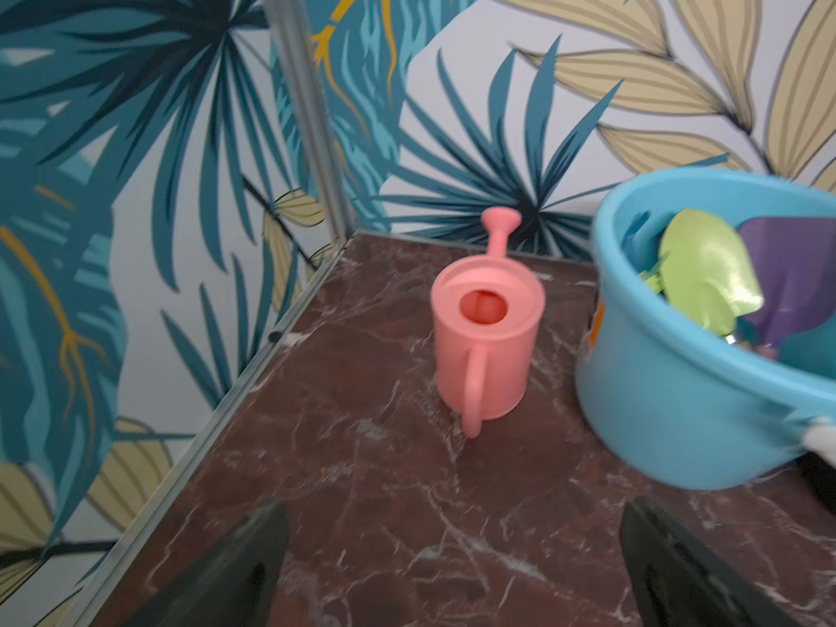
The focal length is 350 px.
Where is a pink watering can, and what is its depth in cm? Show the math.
Position in the image: (487, 331)
Opposite edges: (434, 326), (541, 318)
Apparent size = sqrt((541 - 434)^2 + (326 - 318)^2) = 107 px
Real size: about 8.4 cm
Depth = focal length * real size / apparent size = 350 * 8.4 / 107 = 27.5 cm
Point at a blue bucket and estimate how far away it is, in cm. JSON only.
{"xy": [686, 413], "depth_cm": 22.2}
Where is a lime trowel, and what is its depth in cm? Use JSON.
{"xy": [707, 277], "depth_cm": 29.0}
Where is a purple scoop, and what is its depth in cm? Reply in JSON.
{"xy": [799, 272], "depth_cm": 28.5}
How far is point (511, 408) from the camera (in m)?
0.35
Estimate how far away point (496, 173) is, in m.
0.49
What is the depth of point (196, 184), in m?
0.34
